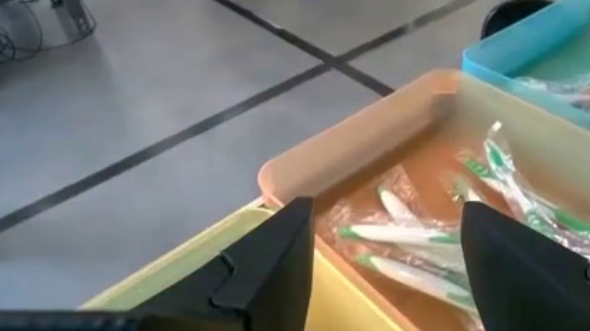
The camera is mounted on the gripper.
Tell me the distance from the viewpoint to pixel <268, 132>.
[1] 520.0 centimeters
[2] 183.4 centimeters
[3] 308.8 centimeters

[2] 183.4 centimeters

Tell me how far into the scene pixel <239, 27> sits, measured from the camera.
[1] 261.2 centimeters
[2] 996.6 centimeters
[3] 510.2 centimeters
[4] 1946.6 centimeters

[1] 261.2 centimeters

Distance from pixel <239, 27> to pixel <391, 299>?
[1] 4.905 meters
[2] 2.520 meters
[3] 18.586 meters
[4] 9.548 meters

[2] 2.520 meters

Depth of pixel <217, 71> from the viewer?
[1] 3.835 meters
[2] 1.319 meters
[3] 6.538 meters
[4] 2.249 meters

[4] 2.249 meters

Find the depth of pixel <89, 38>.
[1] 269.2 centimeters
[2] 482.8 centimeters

[1] 269.2 centimeters

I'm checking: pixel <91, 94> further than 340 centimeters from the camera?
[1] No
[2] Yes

[1] No

